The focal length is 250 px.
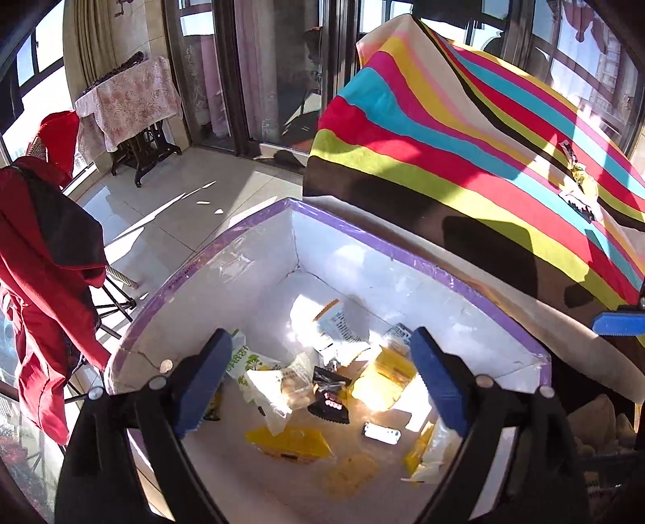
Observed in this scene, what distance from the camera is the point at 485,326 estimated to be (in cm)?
18.3

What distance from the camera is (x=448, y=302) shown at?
0.202m

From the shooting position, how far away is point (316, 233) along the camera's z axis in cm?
25.2

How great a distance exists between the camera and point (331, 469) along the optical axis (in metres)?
0.181

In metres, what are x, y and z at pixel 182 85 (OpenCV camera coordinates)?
(-0.919, -1.185, 1.106)

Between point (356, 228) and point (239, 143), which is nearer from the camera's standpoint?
point (356, 228)

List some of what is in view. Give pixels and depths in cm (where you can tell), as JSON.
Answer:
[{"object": "open box", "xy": [408, 258], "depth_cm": 20.1}, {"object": "black snack packet", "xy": [329, 396], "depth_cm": 20.0}, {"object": "striped cloth", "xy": [475, 132], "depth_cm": 31.1}, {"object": "red jacket", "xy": [44, 258]}]

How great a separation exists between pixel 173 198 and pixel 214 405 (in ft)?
4.053

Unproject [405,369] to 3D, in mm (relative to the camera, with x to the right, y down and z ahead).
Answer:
(83, 103, 220)

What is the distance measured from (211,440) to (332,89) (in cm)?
114.0

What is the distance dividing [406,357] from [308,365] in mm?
108

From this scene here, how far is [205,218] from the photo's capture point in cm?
102.6

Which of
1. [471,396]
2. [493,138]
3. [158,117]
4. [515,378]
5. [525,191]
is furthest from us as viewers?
[158,117]

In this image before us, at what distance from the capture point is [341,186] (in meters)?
0.209

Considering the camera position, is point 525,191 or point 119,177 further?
point 119,177

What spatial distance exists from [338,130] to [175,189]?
50.22 inches

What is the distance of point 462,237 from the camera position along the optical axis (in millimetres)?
175

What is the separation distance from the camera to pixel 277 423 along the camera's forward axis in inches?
7.47
